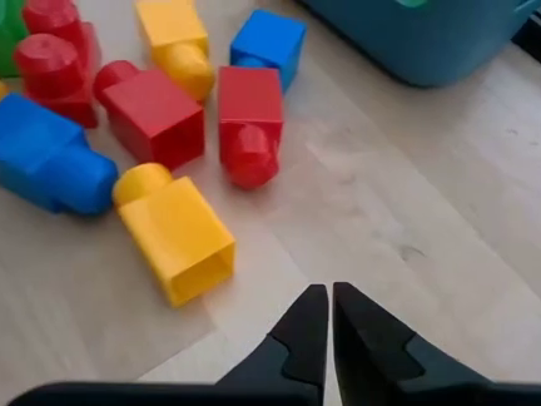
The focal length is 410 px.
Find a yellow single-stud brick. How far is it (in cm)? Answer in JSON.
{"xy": [174, 29], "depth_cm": 21.5}
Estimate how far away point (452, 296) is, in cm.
19.4
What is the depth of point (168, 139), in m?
0.187
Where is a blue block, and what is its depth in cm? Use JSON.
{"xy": [26, 144], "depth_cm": 16.7}
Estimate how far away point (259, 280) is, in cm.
18.5
